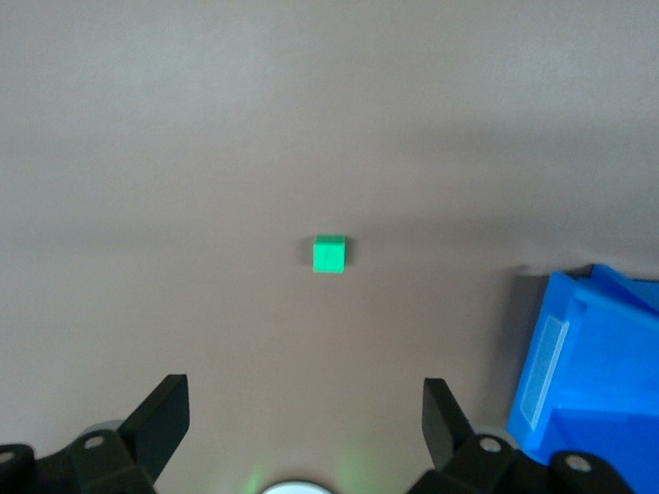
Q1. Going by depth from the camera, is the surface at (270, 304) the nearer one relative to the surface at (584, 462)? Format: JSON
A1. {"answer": false}

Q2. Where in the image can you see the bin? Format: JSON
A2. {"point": [597, 382]}

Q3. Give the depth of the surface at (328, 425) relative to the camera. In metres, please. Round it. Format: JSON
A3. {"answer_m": 0.57}

